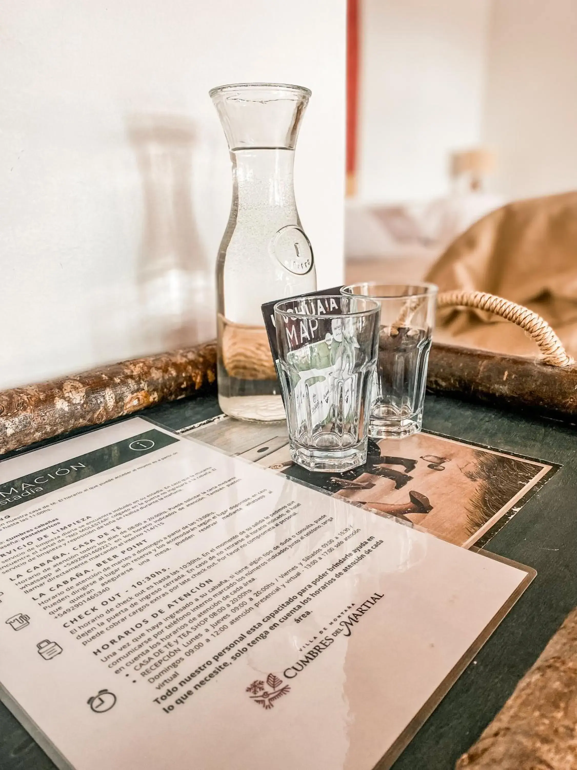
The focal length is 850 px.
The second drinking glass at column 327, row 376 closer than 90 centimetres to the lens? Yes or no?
Yes.
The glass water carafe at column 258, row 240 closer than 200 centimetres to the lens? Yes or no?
Yes.
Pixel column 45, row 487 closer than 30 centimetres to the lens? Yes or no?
No.
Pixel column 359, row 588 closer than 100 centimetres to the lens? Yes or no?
Yes.
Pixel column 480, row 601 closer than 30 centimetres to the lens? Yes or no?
No.
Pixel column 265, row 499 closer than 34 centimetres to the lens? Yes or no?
No.
